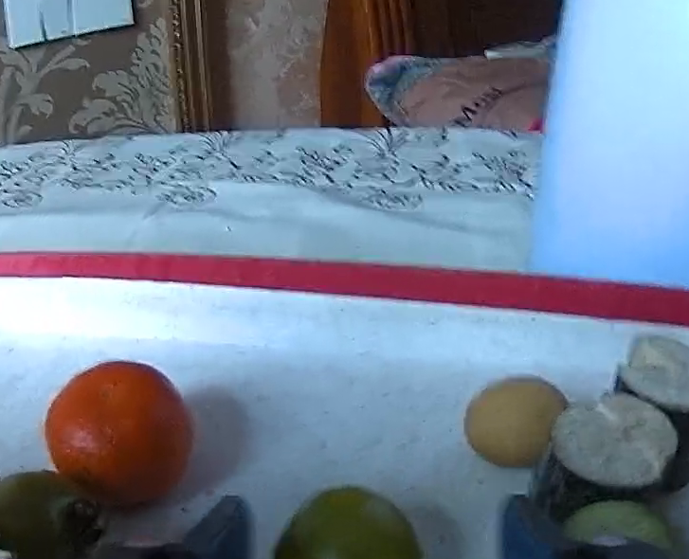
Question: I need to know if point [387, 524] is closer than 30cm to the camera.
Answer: yes

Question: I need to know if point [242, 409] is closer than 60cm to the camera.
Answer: yes

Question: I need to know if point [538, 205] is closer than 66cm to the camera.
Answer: yes

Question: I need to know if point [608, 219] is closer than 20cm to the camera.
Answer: no

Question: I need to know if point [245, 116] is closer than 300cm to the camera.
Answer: yes

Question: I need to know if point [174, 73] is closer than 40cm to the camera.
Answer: no

